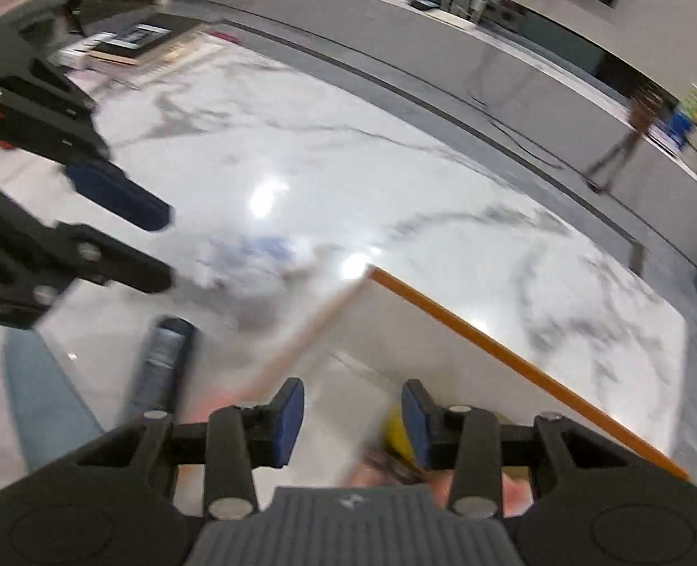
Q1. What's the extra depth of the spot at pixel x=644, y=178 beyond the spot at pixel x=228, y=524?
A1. Roughly 1.273 metres

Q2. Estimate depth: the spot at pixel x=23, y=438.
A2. Roughly 0.247 metres

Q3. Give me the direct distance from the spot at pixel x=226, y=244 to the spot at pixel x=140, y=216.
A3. Roughly 0.221 metres

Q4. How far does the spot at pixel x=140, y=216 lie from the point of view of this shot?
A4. Roughly 0.185 metres

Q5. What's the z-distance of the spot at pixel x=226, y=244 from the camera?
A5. Roughly 0.405 metres

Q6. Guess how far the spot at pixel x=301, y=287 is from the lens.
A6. Roughly 0.396 metres

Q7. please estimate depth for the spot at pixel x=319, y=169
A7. Roughly 0.513 metres

